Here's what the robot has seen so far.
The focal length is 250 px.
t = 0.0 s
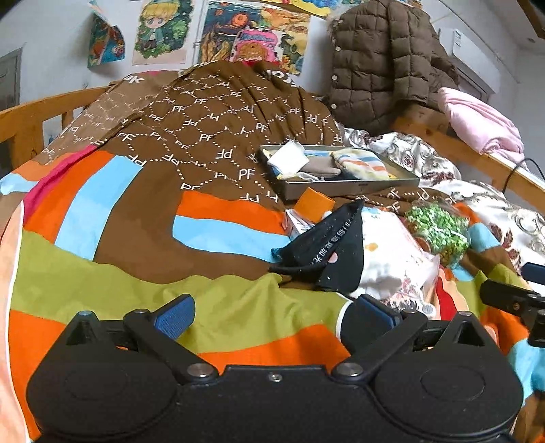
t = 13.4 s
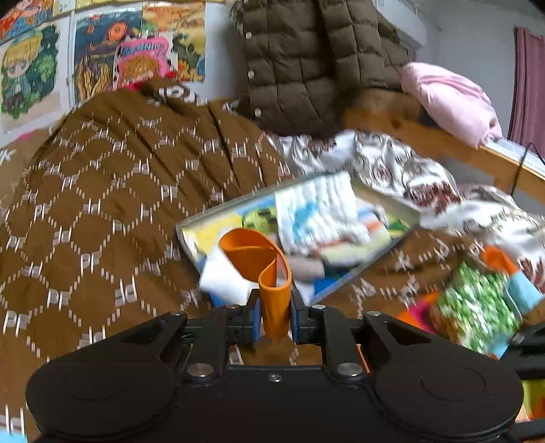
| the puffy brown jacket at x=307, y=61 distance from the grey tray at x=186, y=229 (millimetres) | 613 |
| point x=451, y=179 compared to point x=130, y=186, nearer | point x=130, y=186 |
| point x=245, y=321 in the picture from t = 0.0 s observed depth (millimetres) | 194 |
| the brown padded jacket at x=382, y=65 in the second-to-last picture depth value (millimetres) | 782 |
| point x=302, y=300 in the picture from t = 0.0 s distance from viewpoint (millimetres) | 233 |
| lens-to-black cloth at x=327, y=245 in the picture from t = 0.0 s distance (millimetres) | 278 |
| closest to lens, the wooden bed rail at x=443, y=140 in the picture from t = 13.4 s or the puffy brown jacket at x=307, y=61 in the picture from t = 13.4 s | wooden bed rail |
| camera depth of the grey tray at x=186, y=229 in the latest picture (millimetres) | 422 |
